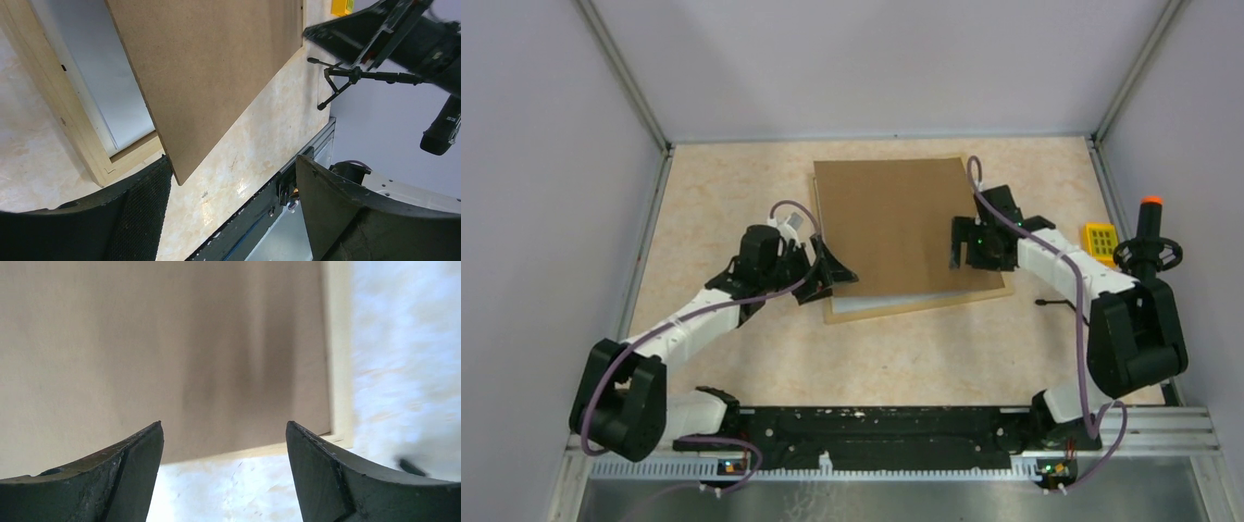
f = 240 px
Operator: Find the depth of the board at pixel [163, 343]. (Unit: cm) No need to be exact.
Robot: Around 20 centimetres
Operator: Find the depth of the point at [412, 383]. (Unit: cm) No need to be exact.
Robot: Around 18 centimetres
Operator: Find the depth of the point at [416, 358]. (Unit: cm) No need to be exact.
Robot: Around 18 centimetres
